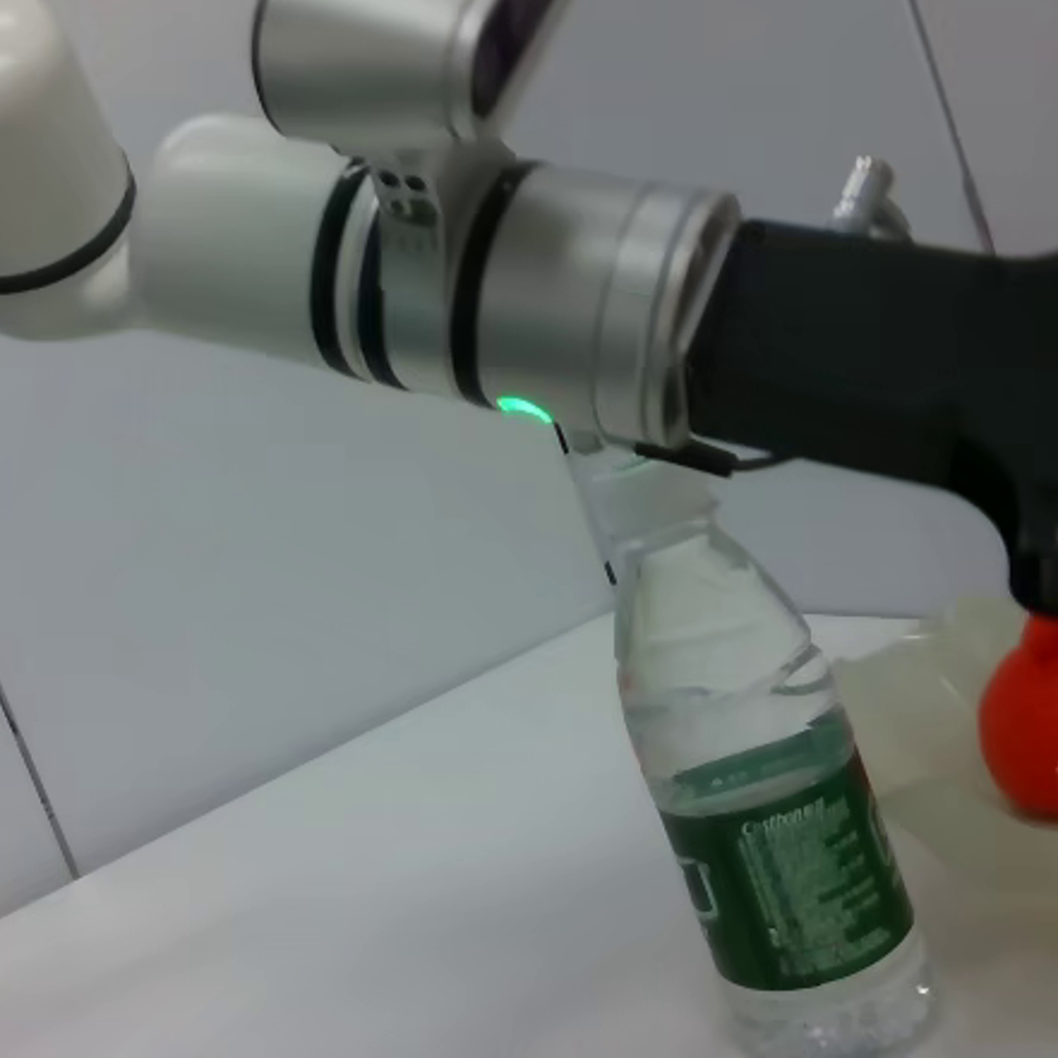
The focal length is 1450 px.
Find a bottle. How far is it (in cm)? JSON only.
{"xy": [732, 708], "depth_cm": 39.9}
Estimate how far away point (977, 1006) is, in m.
0.42
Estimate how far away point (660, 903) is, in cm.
55.5
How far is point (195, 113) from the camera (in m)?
0.91
